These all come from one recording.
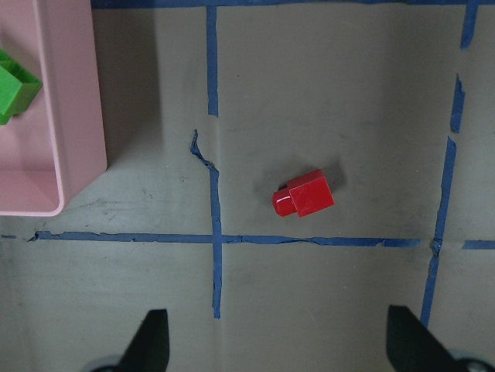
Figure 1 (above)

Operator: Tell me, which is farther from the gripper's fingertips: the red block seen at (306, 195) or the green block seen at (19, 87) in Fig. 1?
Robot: the green block
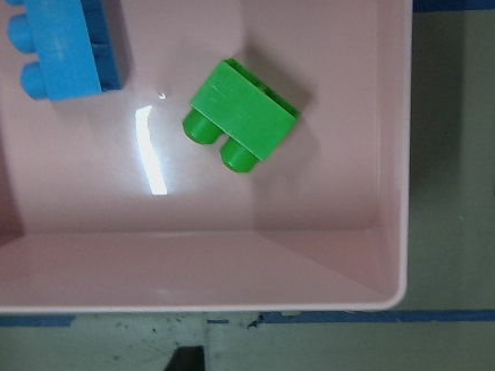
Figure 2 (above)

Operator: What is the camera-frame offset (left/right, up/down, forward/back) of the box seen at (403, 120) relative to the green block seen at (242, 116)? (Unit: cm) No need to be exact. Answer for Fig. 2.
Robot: right: 10cm, then down: 1cm, then back: 7cm
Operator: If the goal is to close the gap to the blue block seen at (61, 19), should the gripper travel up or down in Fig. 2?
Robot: up
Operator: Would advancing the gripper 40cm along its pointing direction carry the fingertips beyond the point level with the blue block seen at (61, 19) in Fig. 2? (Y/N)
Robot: Y
